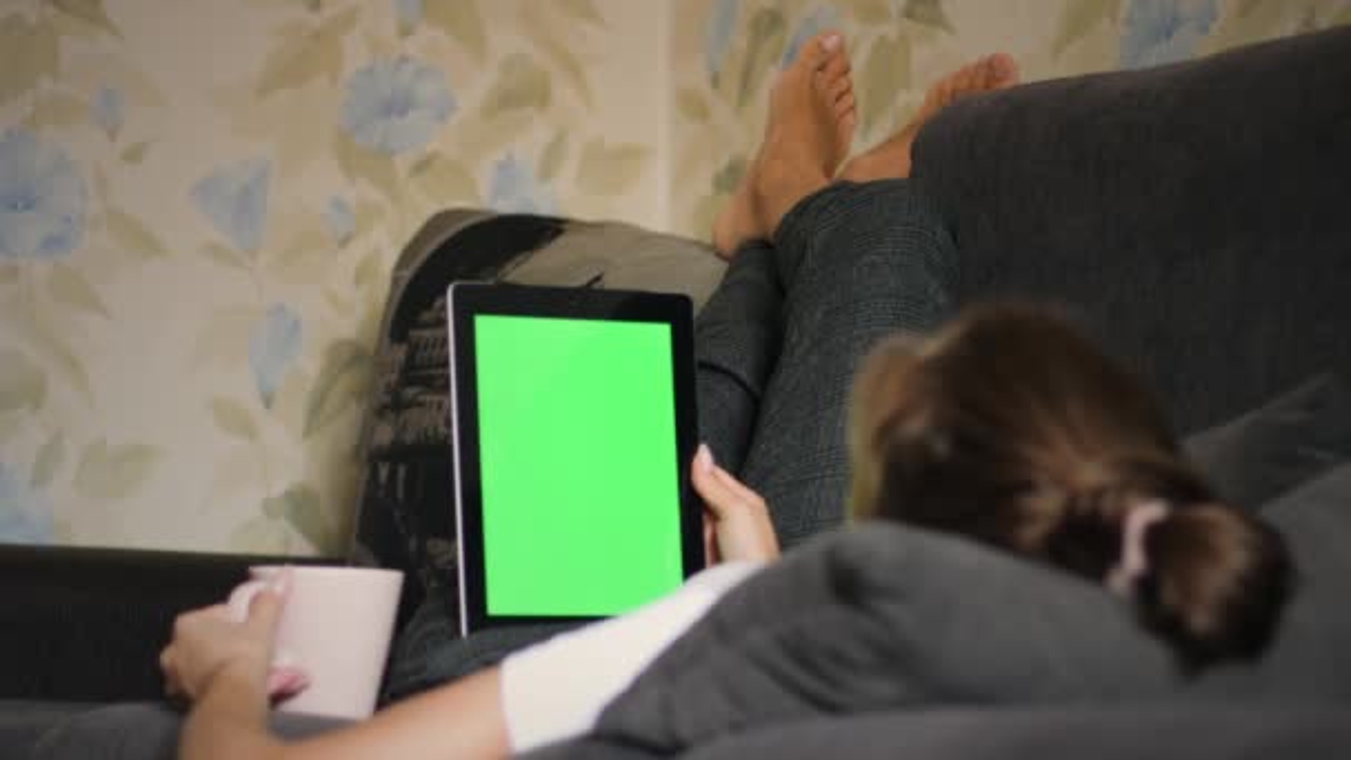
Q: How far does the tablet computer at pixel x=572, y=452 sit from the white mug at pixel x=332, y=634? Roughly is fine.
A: 0.2 m.
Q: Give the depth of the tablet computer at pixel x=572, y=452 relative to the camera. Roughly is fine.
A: 1.6 m.
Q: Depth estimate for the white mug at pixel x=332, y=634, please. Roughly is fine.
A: 1.5 m.
